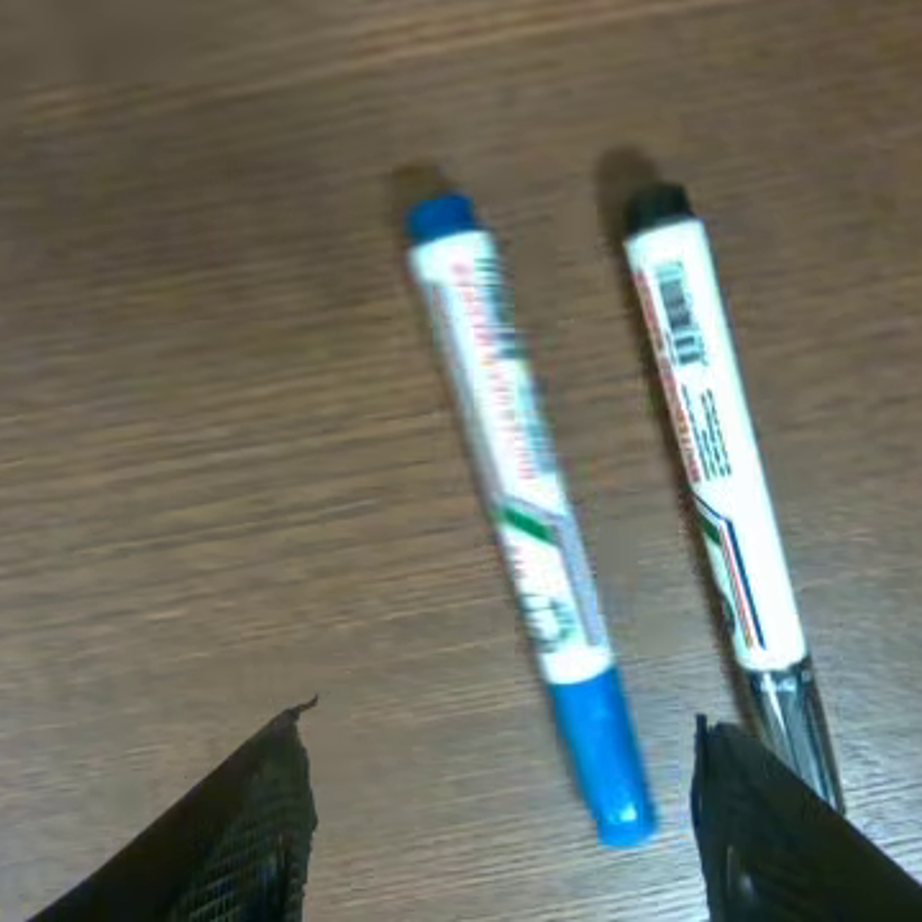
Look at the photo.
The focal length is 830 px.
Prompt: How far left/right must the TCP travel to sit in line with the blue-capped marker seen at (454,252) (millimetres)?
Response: 11 mm to the left

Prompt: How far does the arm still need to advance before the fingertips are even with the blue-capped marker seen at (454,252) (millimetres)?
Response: 98 mm

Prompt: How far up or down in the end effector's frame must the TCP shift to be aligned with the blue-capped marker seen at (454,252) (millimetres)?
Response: 39 mm up

